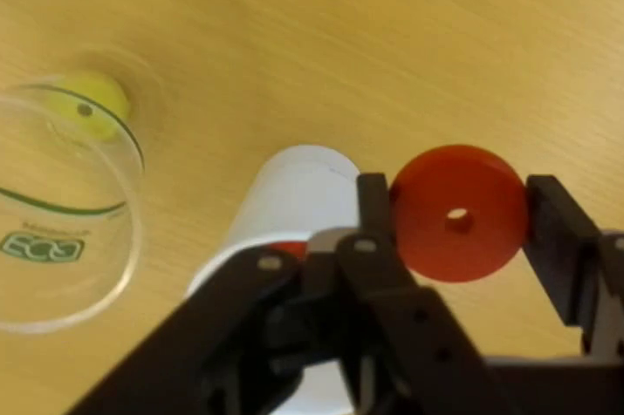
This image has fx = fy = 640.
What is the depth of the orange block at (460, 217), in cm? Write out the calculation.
True size: about 3.6 cm
Endpoints: (451, 145), (469, 281)
Size in pixels = sqrt((469 - 451)^2 + (281 - 145)^2) = 137 px
Distance = focal length * true size / size in pixels = 640 * 3.6 / 137 = 16.8 cm
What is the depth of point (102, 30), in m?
0.30
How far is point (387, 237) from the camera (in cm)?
13.1
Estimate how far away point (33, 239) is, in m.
0.27
